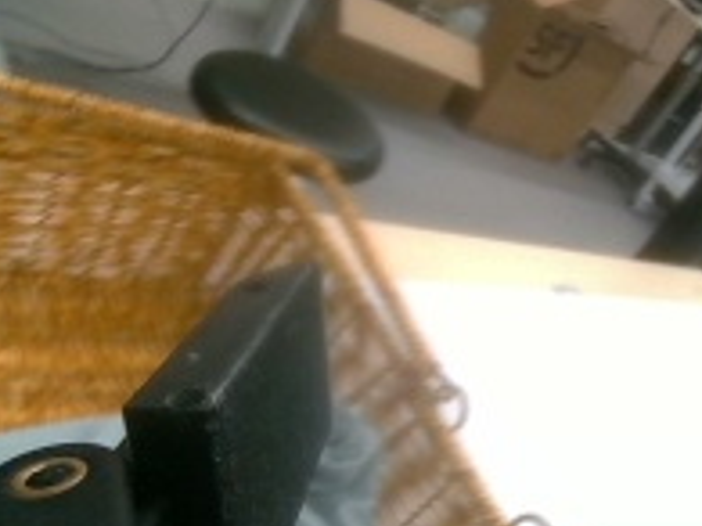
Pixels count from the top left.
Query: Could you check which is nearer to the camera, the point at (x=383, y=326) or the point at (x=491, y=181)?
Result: The point at (x=383, y=326) is nearer.
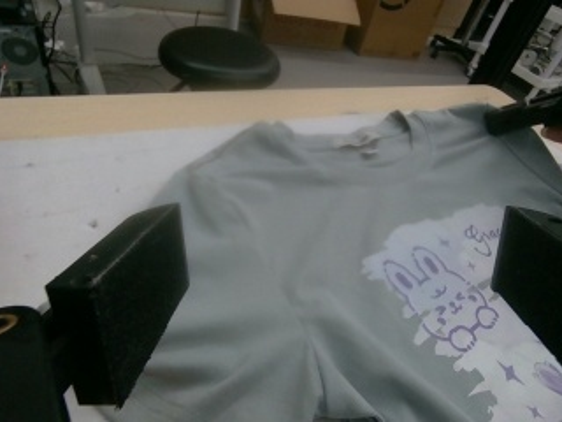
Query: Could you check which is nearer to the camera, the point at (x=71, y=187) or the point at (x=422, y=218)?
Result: The point at (x=71, y=187) is nearer.
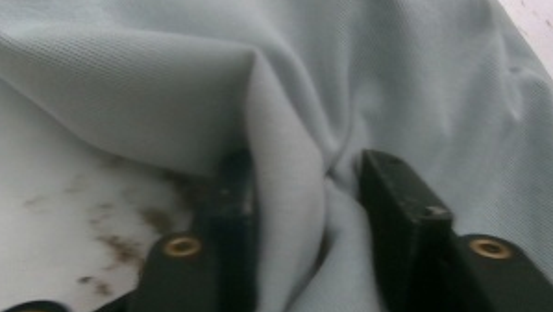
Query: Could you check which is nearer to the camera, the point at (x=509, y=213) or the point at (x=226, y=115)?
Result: The point at (x=226, y=115) is nearer.
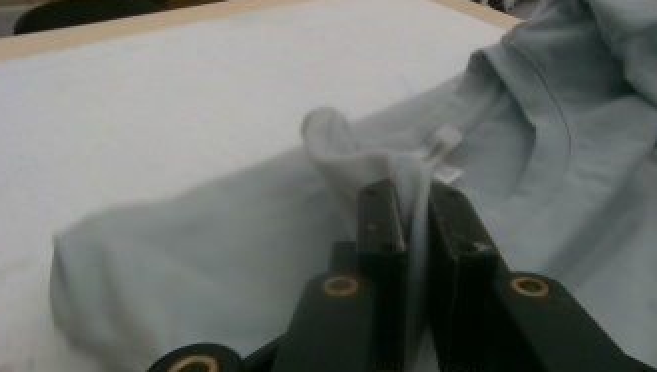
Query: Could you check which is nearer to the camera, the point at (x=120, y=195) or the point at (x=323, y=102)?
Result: The point at (x=120, y=195) is nearer.
